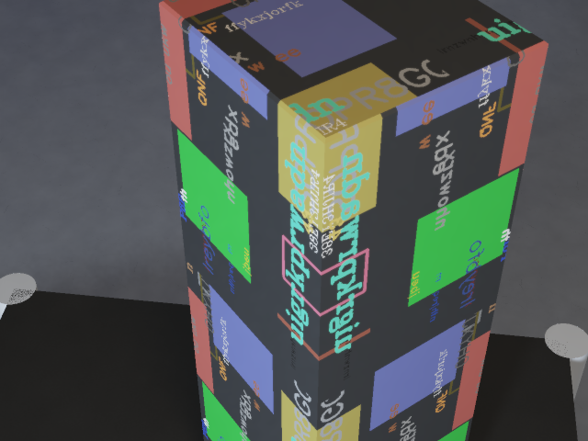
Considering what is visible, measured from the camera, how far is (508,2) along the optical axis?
273.4 cm

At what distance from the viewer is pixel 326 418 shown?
27.6cm

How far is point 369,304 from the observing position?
0.255 meters

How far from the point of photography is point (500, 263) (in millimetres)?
284

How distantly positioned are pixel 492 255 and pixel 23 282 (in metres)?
0.257

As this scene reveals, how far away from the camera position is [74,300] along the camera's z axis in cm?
45.2

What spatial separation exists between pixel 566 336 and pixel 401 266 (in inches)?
8.21

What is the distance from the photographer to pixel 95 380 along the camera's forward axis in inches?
16.48

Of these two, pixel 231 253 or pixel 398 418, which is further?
pixel 398 418

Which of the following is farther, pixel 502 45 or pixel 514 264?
pixel 514 264

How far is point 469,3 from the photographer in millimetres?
248

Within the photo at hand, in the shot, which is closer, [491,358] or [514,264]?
[491,358]

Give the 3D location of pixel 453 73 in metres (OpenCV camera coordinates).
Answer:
(0.036, -0.033, 0.226)

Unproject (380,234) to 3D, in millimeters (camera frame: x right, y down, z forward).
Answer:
(21, 3, 240)

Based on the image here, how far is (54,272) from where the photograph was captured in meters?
1.973

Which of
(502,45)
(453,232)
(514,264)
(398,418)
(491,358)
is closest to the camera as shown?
(502,45)

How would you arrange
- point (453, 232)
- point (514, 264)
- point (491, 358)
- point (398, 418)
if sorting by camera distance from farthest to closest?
point (514, 264) → point (491, 358) → point (398, 418) → point (453, 232)

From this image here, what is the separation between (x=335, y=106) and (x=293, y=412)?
0.347ft

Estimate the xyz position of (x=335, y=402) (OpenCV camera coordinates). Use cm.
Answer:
(1.1, 5.0, 27.4)

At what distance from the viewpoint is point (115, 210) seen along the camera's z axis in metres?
2.106

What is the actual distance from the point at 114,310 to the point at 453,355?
0.642ft

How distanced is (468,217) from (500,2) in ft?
8.524

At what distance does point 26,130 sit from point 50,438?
2003 millimetres
